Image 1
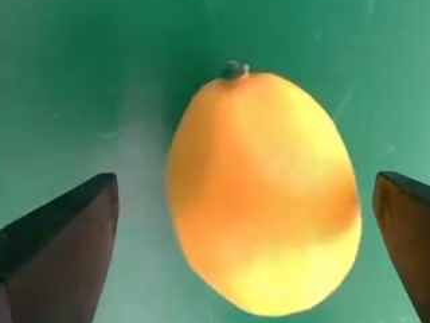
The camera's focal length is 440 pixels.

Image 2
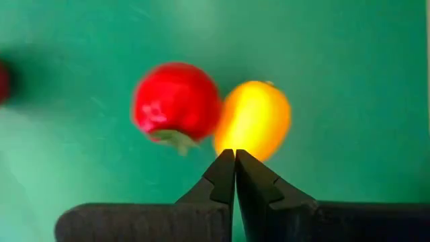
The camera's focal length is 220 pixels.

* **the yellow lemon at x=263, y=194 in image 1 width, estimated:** 4.9 centimetres.
